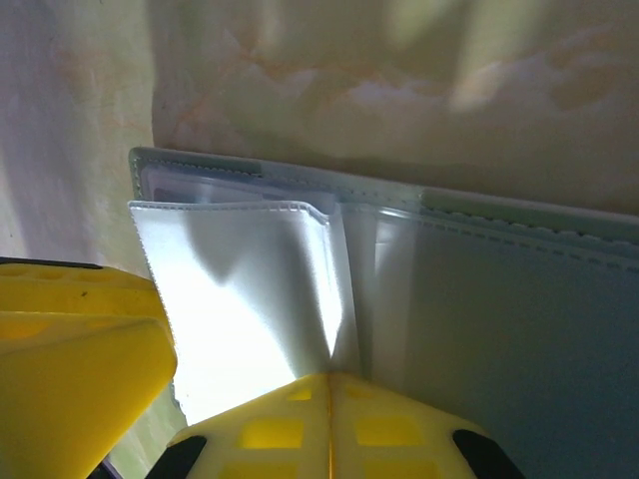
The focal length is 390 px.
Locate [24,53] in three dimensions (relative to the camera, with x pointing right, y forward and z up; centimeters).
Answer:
(-13.9, 17.9, 8.7)

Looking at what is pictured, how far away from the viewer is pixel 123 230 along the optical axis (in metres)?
0.16

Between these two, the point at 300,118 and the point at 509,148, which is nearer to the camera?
the point at 509,148

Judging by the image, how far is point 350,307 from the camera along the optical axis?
8.6 centimetres

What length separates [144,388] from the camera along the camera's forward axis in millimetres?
87

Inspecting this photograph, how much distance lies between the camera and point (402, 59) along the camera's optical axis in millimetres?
66

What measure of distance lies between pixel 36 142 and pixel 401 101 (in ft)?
0.71

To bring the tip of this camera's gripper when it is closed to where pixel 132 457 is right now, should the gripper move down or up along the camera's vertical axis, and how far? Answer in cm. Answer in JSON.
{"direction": "down", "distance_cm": 11.1}

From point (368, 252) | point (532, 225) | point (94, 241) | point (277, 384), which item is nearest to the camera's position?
point (532, 225)

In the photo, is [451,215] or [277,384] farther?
[277,384]

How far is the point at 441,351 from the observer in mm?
75

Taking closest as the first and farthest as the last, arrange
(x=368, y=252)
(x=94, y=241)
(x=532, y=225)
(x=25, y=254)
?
(x=532, y=225) → (x=368, y=252) → (x=94, y=241) → (x=25, y=254)

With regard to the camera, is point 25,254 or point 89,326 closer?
point 89,326

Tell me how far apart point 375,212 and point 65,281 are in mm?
94

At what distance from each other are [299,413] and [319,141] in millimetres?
54

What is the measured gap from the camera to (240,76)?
9.3cm

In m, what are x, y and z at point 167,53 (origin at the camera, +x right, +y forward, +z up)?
(-0.044, 0.108, 0.053)

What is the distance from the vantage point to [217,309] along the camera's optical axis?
0.10 metres

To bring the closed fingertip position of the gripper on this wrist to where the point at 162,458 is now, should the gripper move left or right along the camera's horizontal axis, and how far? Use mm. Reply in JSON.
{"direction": "left", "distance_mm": 26}

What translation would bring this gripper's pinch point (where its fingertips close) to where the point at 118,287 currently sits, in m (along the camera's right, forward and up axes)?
(-0.062, 0.021, 0.022)

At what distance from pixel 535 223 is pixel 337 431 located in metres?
0.05

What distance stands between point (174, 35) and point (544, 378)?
0.384 ft

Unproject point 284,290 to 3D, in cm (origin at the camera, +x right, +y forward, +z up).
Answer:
(-0.9, 8.9, -1.2)

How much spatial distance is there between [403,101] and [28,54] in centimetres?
19.4

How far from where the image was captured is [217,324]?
0.11 meters

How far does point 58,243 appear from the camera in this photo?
0.23 m

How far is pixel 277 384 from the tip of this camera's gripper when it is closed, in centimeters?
1.9
